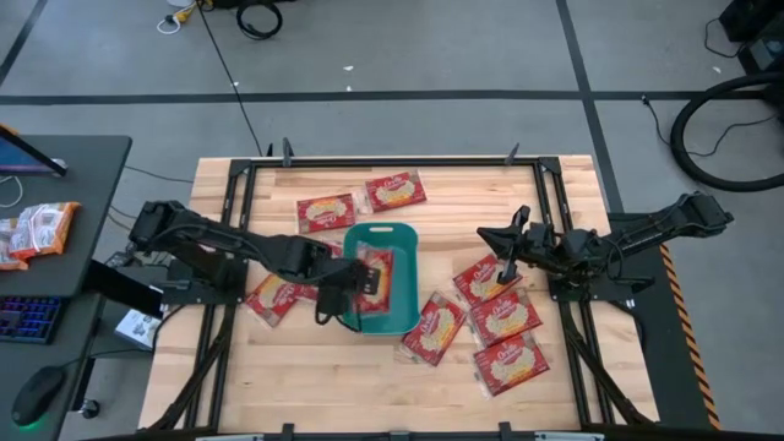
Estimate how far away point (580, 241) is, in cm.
75.5
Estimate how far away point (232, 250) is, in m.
0.671
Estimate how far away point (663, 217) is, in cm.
77.6
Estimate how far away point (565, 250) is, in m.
0.771
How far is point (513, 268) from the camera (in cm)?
78.9
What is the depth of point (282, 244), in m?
0.682
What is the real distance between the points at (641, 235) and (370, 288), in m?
0.561
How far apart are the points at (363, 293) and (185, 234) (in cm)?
34.8
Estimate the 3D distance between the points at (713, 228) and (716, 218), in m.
0.022
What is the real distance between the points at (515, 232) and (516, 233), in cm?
0.4
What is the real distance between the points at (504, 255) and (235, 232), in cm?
53.4
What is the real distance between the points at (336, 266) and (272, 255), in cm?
11.1
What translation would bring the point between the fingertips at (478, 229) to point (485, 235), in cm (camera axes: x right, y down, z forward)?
1.3, 1.3, -1.1
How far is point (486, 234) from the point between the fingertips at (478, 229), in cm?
2.3
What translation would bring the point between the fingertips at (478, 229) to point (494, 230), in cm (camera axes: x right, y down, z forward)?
3.2, 0.2, -0.9
